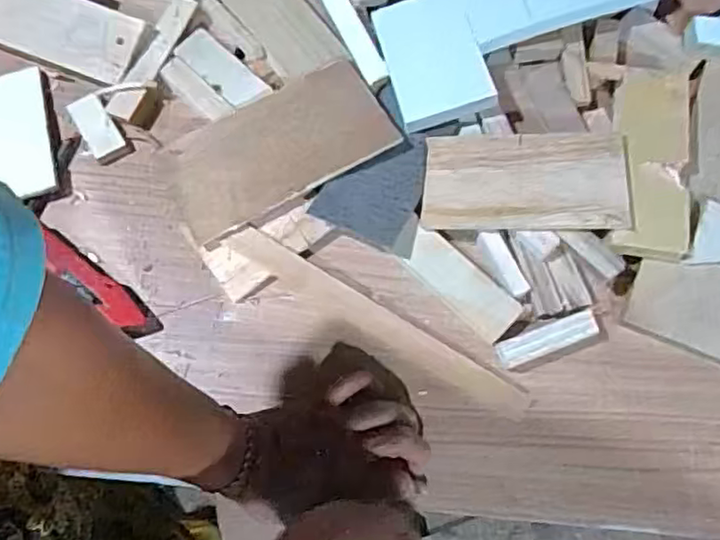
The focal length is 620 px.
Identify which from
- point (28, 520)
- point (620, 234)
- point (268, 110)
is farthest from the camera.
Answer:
point (268, 110)

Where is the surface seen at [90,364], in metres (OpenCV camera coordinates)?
(-0.110, 0.039, 0.252)

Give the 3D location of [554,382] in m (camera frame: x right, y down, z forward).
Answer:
(0.138, 0.080, 0.438)

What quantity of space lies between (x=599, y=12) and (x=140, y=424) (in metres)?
0.450

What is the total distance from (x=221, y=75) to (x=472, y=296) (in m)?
0.276

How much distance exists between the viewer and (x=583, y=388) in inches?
17.20

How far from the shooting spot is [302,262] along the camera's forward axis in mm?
466

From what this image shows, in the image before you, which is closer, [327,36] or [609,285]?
[609,285]

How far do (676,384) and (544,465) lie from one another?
113mm

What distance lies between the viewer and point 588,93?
50.3 cm

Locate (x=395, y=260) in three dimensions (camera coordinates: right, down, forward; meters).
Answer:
(0.026, -0.007, 0.461)

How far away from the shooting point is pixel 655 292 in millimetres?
442

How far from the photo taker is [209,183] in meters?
0.475

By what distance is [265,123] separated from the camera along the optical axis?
483 mm

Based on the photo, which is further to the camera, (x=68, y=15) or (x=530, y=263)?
(x=68, y=15)

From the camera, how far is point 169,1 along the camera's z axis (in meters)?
0.550

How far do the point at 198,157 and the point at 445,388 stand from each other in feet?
0.845

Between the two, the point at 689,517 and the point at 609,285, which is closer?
the point at 689,517

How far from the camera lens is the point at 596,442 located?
16.73 inches

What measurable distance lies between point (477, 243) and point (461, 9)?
198 mm

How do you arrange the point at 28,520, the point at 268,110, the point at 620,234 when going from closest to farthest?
the point at 28,520
the point at 620,234
the point at 268,110

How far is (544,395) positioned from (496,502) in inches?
3.16

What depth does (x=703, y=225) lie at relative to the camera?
0.452 meters
